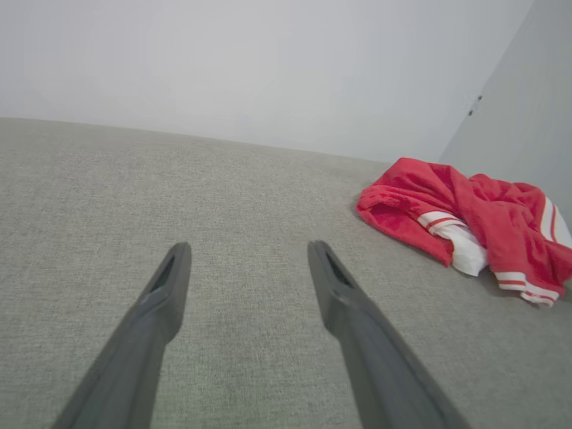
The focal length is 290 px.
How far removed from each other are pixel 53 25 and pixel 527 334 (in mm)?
710

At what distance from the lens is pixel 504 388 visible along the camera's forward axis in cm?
21.7

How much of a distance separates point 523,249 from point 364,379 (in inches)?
11.46

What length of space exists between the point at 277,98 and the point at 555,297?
50.9 cm

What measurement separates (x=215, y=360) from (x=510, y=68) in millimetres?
895

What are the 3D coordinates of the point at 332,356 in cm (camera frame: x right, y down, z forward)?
(2.9, 9.1, 19.4)

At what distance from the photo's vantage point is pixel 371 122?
69.2 centimetres

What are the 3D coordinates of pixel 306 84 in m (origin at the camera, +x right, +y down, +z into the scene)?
(0.041, -0.262, 0.593)

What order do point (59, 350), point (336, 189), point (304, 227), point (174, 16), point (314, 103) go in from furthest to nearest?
1. point (314, 103)
2. point (174, 16)
3. point (336, 189)
4. point (304, 227)
5. point (59, 350)

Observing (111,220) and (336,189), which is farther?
(336,189)

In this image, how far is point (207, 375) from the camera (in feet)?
0.535

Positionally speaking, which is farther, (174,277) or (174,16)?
(174,16)

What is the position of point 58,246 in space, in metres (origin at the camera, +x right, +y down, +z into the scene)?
(-0.165, 0.024, 0.194)

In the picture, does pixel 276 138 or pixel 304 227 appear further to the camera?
pixel 276 138

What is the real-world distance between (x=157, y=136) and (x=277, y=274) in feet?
0.897

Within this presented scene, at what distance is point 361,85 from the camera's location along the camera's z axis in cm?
63.0

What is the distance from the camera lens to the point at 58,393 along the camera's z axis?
0.135m

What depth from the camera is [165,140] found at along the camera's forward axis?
1.235ft

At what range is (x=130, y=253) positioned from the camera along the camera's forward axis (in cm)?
20.7

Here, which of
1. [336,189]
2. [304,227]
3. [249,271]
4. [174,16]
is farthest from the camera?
[174,16]

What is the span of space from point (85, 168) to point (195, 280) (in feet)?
0.600

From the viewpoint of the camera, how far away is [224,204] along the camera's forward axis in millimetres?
283

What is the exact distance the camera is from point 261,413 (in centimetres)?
15.9
